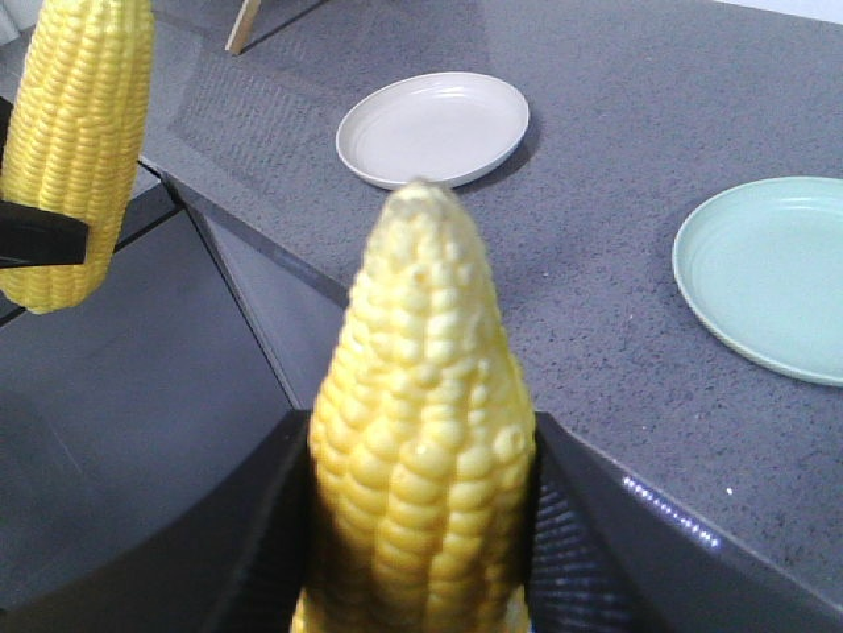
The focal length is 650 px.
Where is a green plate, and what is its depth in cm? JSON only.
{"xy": [759, 249], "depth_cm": 51.8}
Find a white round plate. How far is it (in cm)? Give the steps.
Position in the image: (443, 128)
Endpoints: (337, 132), (525, 128)
Size in pixels = sqrt((525 - 337)^2 + (132 - 128)^2) = 188 px
True size: about 20.6 cm
Depth = focal length * true size / size in pixels = 650 * 20.6 / 188 = 71.2 cm
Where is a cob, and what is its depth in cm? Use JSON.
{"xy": [423, 422], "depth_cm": 8.9}
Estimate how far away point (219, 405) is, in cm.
95.7
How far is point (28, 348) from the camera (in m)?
0.760
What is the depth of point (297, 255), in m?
0.625
